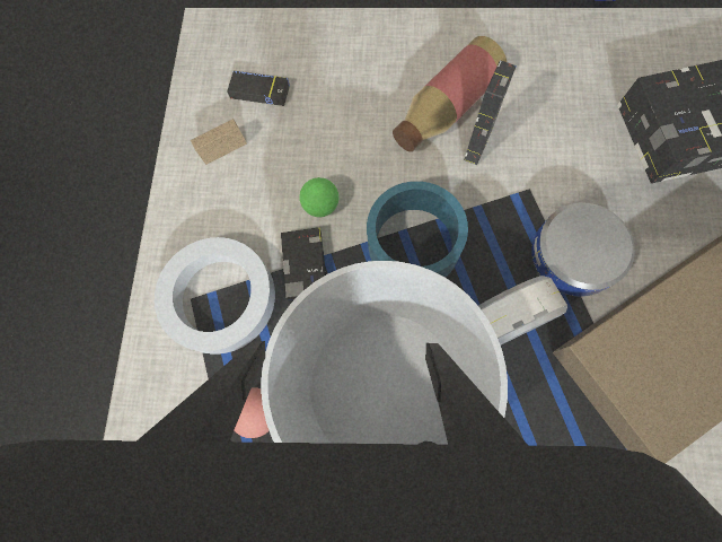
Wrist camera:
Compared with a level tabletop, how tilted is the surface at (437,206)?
90°
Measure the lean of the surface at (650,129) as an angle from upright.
0°
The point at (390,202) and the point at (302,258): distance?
101 mm
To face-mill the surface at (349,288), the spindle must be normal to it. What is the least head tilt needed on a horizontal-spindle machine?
3°
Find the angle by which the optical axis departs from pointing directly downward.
16°
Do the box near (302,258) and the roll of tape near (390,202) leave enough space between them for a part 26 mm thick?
Yes
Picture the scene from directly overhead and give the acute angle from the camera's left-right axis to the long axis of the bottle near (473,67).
46°
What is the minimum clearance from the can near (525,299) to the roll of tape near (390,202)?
44 mm
